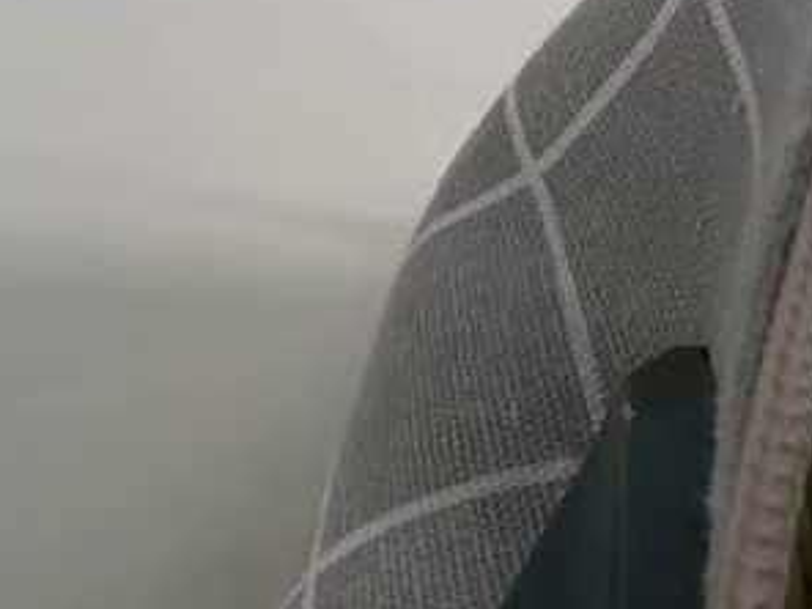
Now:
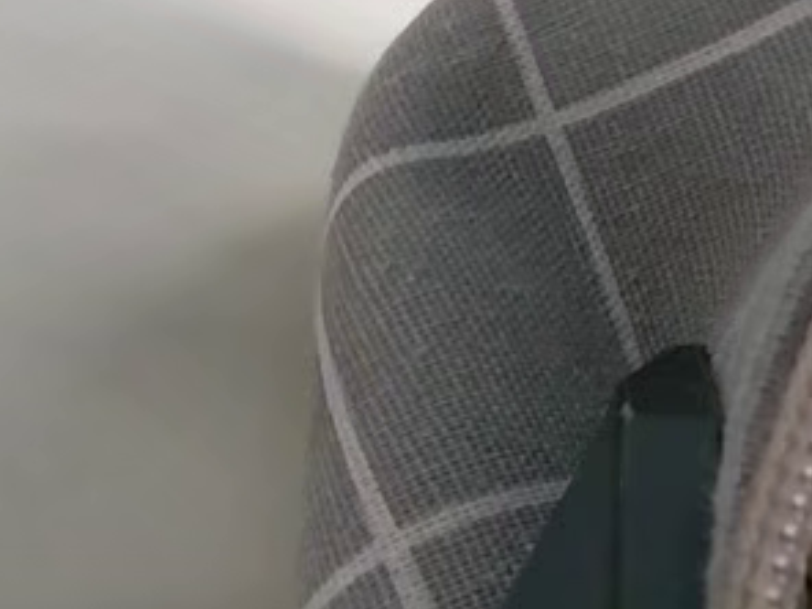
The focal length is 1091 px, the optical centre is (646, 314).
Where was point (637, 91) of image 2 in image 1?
moved
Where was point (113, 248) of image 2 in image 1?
[307, 514]
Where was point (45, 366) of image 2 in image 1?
out of view
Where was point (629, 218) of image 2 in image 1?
moved
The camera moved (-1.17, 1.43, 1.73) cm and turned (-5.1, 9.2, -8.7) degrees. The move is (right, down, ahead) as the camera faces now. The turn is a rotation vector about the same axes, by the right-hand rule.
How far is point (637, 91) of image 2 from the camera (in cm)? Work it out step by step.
Same point in image 1: it moved, so can't triangulate
Estimated depth ≈ 10.6 cm
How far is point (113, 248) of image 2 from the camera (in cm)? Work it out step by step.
Same point in image 1: (307, 514)
Lens distortion: small
With the camera's turn undone = (307, 514) rotated by (5.1, -9.2, 8.7) degrees = (87, 355)
Shift in y = 355 - 248 = 107 px
Pixels from centre = 355 - 314 = 41 px
Depth = (focal length · move down - pixels from centre · move ahead) / shift = (1091 · 1.43 - 41 · 1.73) / 107 = (1560.13 - 70.93) / 107 = 1489.2 / 107 = 13.9 cm
